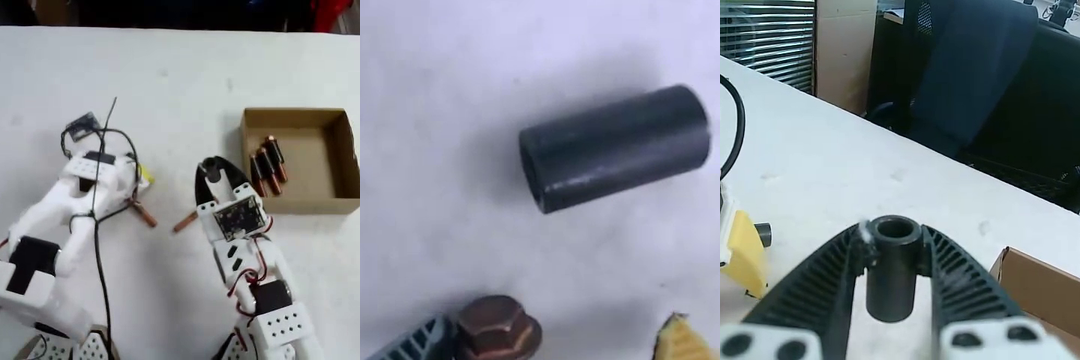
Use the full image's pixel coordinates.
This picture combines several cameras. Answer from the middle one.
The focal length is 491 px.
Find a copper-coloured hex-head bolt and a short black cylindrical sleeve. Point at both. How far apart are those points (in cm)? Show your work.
Copper-coloured hex-head bolt: pixel (501, 337), depth ≈ 11.9 cm
Short black cylindrical sleeve: pixel (614, 147), depth ≈ 10.7 cm
Gap in the image plane ≈ 5.0 cm
Depth gap = 11.9 - 10.7 = 1.2 cm
Total distance = √(gap in the image plane² + depth gap²) = √(5.0² + 1.2²) = 5.1 cm
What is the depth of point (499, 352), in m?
0.120
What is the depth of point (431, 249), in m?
0.122
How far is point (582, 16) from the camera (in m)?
0.112
